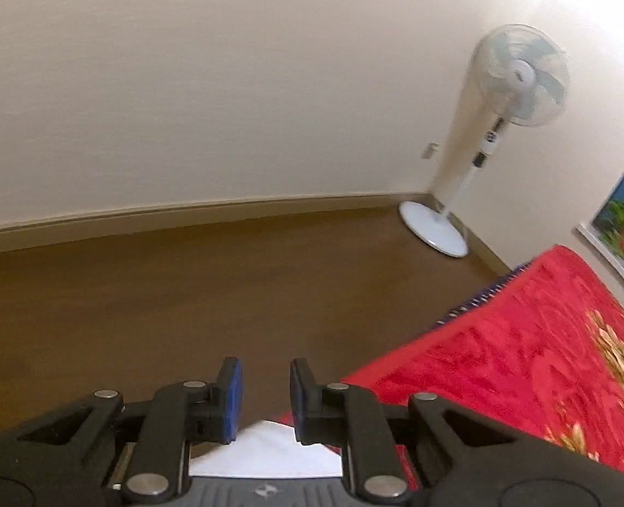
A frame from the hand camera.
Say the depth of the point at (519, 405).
approx. 0.456 m
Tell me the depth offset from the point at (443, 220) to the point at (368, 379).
approx. -1.645 m
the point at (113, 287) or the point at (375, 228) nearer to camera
the point at (113, 287)
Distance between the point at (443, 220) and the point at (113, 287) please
approx. 1.627 m
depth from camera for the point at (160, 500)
approx. 0.053 m
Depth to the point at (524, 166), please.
approx. 1.814 m
